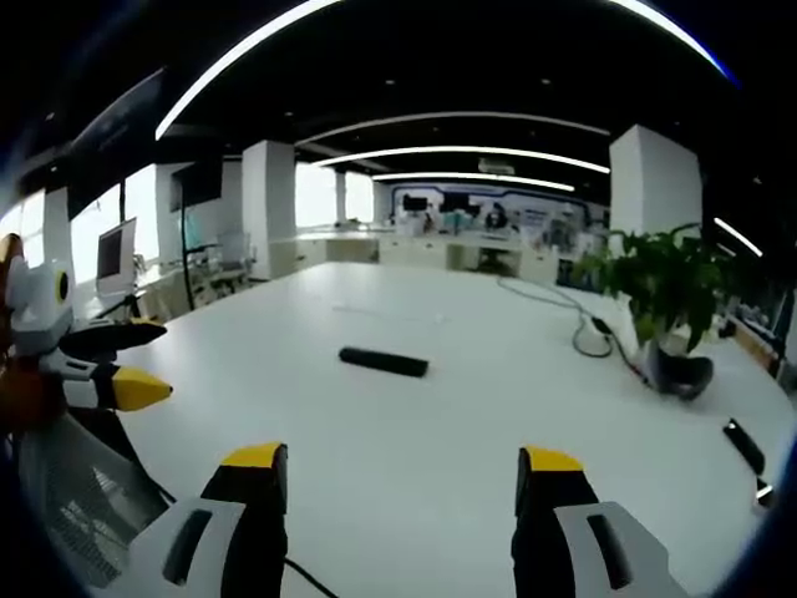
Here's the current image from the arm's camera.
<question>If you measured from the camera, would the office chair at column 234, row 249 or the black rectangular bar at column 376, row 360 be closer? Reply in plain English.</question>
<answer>When the office chair at column 234, row 249 and the black rectangular bar at column 376, row 360 are compared by distance to the camera, the closer is the black rectangular bar.</answer>
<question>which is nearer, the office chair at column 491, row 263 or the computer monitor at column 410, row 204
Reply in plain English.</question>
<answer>Of the two, the office chair at column 491, row 263 and the computer monitor at column 410, row 204, the one nearest the camera is the office chair.</answer>
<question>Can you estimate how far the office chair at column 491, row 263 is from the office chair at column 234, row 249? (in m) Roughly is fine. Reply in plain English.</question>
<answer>Between the office chair at column 234, row 249 and the office chair at column 491, row 263, the distance is 3.52 m.</answer>
